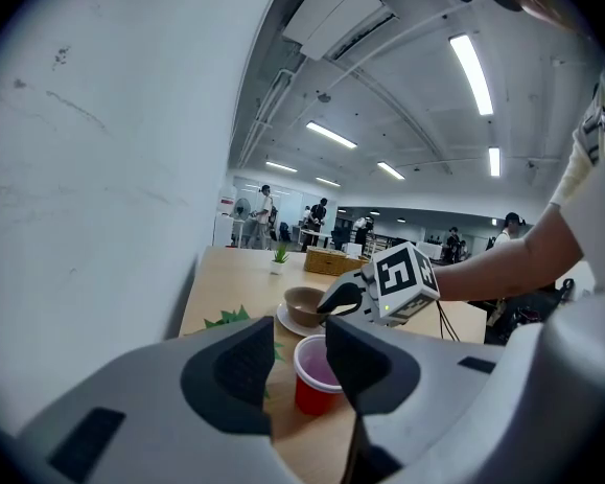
> Please report the distance between the lens and the red cup located at 316,385. Measure in centimetres.
About 11.1 cm
> Which of these two is further from the camera: the point at 385,284, the point at 180,180?
The point at 180,180
> Looking at this photo, what's the depth of the point at 180,129, in centimetres?
About 22.9 cm
> Depth reading at the point at 196,129, in centimetres?
About 34.3 cm
> Depth of the point at 399,189 from the viewer, in centimetres?
About 445.7 cm
> Determine whether the point at 377,116 is positioned farther from the camera than the point at 370,141. Return a boolean.
False
> distance from the point at 377,116 to the red cup located at 316,385, in centimetres?
About 402.9 cm
> Roughly how far is the point at 370,141 from the point at 385,284 in the actual scene, in centimetres?
About 461.2 cm
